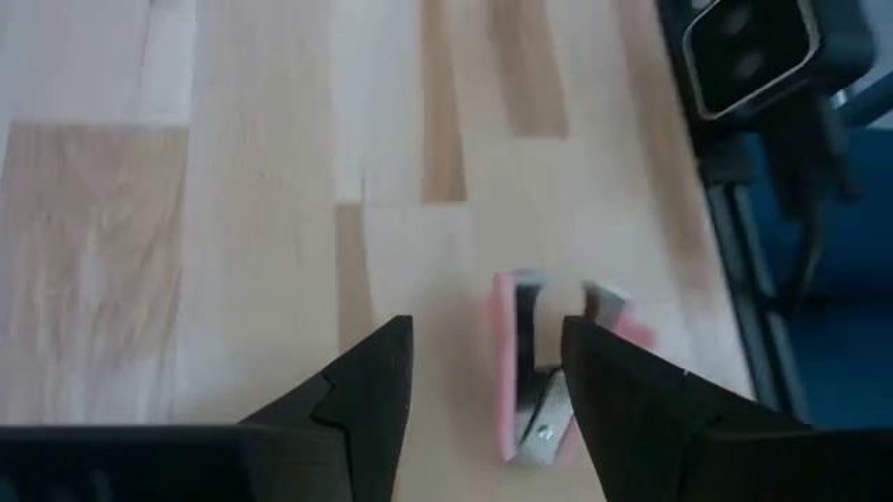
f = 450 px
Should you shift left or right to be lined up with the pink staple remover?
Right.
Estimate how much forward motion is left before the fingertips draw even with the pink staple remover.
1.0 centimetres.
